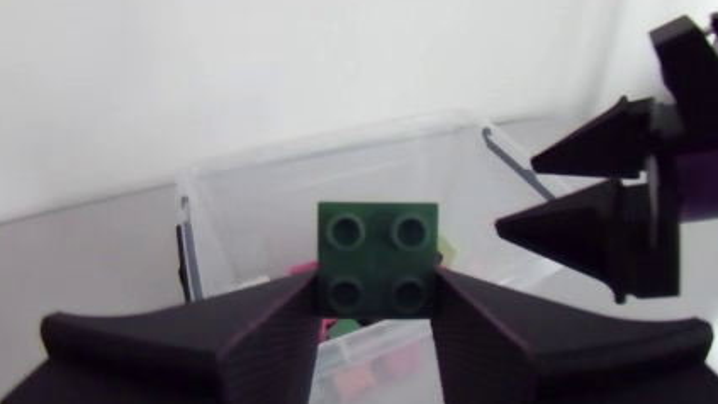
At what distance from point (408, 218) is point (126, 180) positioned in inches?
22.01

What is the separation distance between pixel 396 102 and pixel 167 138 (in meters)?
0.362

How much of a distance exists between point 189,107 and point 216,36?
10.8 cm

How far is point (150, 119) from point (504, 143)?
1.489ft

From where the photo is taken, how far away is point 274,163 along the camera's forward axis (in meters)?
0.304

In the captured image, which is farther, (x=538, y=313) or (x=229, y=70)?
(x=229, y=70)

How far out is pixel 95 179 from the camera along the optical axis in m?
0.491

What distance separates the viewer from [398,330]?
195 mm

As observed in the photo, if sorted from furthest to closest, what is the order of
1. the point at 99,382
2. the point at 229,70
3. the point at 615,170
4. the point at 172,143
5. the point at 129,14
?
the point at 172,143
the point at 229,70
the point at 129,14
the point at 615,170
the point at 99,382

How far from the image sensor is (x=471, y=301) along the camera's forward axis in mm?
71

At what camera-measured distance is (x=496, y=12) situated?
55.5cm

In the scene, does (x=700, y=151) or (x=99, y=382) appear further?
(x=700, y=151)

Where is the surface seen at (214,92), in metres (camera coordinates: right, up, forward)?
(-0.200, 0.147, 0.488)

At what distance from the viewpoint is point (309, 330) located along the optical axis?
0.093 meters

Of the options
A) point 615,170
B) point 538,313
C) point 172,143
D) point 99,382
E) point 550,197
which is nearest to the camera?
point 99,382

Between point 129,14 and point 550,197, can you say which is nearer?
point 550,197

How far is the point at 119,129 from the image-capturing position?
0.463 meters

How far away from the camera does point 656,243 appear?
0.484 ft

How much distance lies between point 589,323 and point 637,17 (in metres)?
0.993

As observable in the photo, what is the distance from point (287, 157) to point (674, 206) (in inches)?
10.71

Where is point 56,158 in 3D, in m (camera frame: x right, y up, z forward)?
(-0.452, 0.054, 0.442)

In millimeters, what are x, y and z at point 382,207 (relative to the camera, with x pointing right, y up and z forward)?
(6, -2, 100)

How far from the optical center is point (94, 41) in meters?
0.372
